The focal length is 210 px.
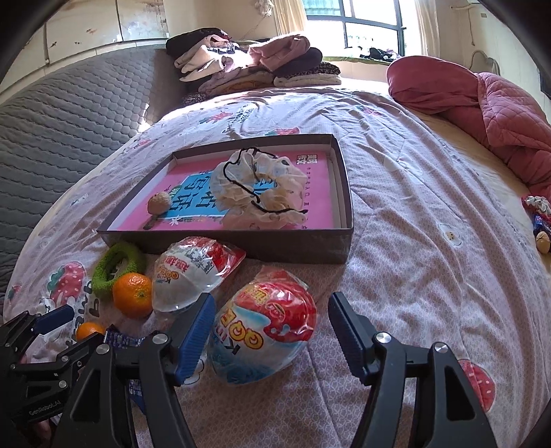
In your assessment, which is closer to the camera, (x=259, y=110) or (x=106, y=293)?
(x=106, y=293)

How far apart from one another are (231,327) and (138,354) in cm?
4.8

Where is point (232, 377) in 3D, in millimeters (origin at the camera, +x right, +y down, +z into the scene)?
(-21, 72, 94)

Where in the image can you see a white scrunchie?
(258, 187)

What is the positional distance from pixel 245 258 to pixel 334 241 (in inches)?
3.03

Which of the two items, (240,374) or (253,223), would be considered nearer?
(240,374)

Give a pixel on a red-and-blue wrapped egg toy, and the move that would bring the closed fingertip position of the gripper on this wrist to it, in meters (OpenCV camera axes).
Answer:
[263, 331], offset (-0.006, 0.006, -0.035)

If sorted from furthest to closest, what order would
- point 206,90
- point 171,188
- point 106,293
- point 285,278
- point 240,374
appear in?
point 206,90
point 171,188
point 106,293
point 285,278
point 240,374

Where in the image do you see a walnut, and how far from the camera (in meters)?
(159, 203), 0.234 meters

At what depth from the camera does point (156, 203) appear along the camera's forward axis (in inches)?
9.17

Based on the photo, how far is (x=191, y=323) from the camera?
3.32 inches

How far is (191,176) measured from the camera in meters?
0.32

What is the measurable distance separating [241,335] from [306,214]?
142 mm

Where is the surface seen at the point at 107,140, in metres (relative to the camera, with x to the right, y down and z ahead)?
(-0.726, -0.441, 0.630)

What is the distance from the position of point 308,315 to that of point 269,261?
78 millimetres

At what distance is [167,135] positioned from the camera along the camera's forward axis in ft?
1.72

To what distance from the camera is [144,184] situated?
293 mm

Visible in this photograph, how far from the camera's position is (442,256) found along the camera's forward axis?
0.468ft

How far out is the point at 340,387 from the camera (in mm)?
101

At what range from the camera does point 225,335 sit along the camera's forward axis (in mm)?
97

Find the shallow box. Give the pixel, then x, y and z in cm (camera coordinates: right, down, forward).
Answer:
(240,241), at (-2.6, 0.0, 16.6)
